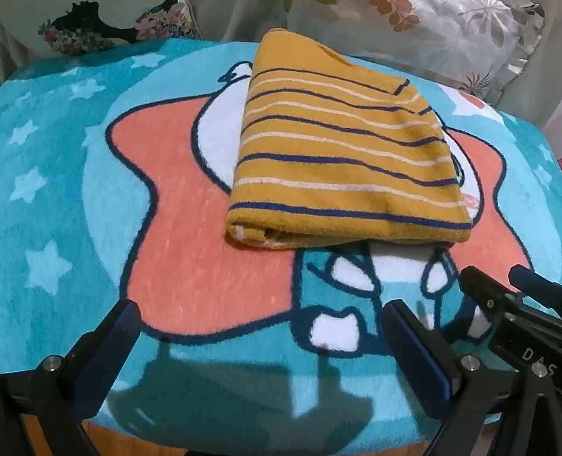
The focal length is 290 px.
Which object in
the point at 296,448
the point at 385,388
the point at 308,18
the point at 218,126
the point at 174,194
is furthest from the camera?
the point at 308,18

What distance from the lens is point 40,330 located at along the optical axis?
162mm

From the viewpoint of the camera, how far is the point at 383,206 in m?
0.201

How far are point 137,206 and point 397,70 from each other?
1.454ft

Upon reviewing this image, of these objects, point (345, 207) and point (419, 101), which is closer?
point (345, 207)

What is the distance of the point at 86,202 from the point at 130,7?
0.297 metres

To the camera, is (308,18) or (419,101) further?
(308,18)

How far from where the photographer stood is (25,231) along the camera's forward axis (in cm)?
19.8

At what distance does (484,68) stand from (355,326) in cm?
49.3

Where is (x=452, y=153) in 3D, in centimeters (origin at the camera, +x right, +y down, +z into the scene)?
(22.7, -9.5, 31.8)

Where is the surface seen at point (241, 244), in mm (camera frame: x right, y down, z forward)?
(-31, 13, 225)

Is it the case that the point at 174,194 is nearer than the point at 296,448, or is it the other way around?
the point at 296,448

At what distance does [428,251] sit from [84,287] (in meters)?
0.304

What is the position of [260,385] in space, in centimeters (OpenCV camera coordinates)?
(-1.2, 11.0, 17.7)

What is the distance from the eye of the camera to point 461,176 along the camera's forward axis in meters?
0.302

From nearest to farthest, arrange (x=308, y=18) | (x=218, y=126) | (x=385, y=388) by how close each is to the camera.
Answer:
(x=385, y=388), (x=218, y=126), (x=308, y=18)

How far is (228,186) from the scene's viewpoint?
248mm

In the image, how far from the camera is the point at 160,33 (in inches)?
13.58

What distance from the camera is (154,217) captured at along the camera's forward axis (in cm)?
22.5

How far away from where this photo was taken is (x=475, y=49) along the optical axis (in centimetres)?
32.2

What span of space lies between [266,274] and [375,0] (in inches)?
15.44

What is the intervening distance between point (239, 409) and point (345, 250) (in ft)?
0.489

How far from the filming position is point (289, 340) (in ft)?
0.639
